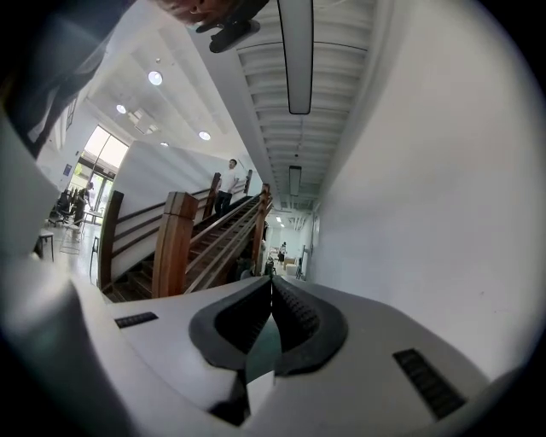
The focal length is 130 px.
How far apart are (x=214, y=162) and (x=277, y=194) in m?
2.162

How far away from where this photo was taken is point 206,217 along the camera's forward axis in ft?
11.272

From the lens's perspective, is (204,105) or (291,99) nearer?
(291,99)

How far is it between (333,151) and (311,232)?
2456mm

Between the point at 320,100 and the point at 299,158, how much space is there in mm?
1167

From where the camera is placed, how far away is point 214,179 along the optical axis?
3575mm

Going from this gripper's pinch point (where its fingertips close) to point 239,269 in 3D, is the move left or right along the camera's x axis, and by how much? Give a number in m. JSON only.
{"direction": "left", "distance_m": 0.516}

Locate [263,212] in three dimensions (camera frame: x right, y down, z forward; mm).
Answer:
(-194, -104, 2917)

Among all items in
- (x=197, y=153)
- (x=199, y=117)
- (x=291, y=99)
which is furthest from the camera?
(x=197, y=153)

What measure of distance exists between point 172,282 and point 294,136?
85.37 inches

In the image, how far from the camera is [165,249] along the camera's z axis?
0.655 metres

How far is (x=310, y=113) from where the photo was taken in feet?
4.174

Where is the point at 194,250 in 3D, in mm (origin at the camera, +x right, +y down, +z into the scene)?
(-1188, 525, 1795)

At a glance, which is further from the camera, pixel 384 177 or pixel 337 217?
pixel 337 217

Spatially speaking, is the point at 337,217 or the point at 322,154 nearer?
the point at 337,217

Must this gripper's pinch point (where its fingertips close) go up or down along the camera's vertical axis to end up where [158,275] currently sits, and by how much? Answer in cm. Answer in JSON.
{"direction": "down", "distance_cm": 32.1}

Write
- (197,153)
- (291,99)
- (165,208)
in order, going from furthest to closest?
(197,153) > (291,99) > (165,208)

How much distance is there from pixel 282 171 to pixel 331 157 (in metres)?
1.110

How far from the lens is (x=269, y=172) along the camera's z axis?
8.586 ft

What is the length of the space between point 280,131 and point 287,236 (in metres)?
3.157

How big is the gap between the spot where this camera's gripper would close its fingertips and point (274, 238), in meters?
4.064

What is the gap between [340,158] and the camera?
1558mm

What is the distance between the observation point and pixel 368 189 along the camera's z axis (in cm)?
83.9

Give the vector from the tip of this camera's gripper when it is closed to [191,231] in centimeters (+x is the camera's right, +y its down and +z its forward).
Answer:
(-55.5, 5.3, 71.2)

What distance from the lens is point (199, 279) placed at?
1.179 meters

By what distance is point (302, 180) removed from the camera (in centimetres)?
305.5

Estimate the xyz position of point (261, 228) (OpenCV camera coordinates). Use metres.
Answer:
(-0.226, 0.257, 2.825)
